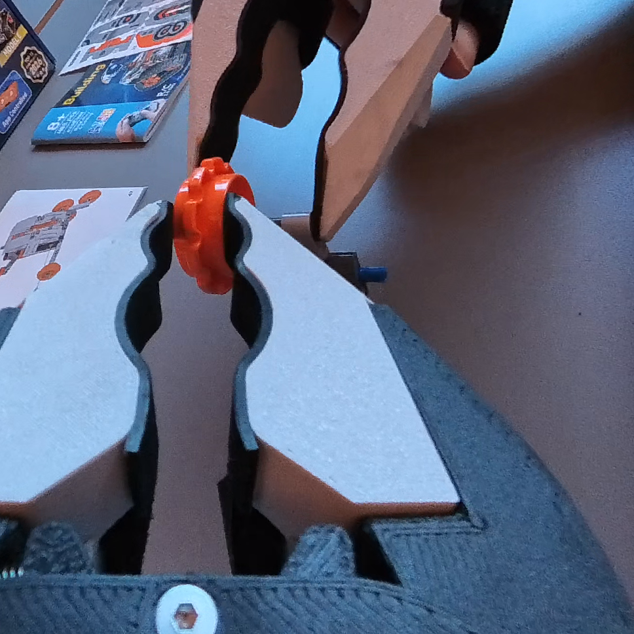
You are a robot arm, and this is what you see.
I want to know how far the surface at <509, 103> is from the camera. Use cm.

~24.1 centimeters

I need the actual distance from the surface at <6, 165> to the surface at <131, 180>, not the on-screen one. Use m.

~0.150 meters

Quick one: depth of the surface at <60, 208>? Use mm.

~308 millimeters

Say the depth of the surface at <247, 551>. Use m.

~0.180 meters

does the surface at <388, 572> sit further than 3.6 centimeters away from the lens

Yes

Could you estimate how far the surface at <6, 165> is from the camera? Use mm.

~364 millimeters

